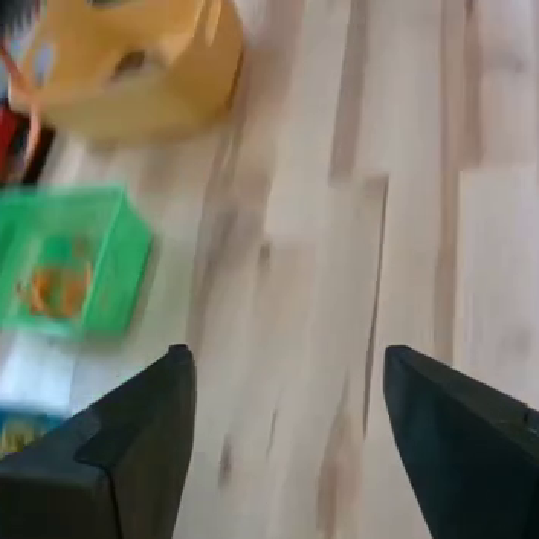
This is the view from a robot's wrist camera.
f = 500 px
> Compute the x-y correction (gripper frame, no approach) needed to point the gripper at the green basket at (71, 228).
17 centimetres left, 5 centimetres down
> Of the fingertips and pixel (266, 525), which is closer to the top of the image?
the fingertips
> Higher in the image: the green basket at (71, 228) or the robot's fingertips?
the green basket at (71, 228)
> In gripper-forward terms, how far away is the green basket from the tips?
33 centimetres
